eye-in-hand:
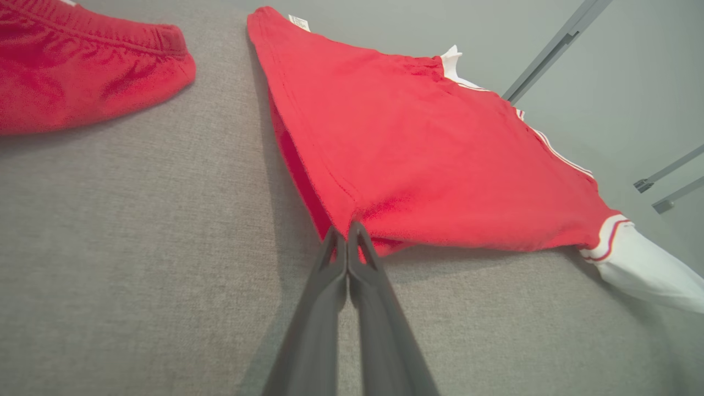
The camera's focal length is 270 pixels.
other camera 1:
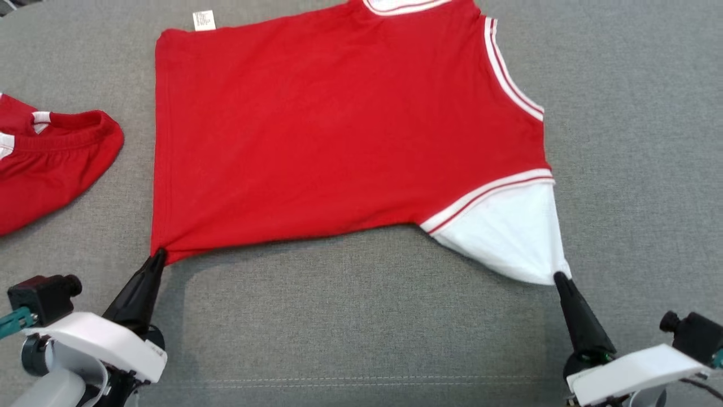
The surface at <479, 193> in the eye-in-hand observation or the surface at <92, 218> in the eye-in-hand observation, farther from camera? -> the surface at <479, 193> in the eye-in-hand observation
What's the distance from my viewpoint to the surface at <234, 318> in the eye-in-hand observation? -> approx. 127mm
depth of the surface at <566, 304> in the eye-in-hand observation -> approx. 221mm
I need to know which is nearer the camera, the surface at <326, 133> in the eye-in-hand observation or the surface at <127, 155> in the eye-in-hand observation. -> the surface at <127, 155> in the eye-in-hand observation
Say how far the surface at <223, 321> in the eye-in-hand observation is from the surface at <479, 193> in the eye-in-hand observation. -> approx. 196mm
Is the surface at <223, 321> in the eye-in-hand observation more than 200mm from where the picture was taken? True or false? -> false
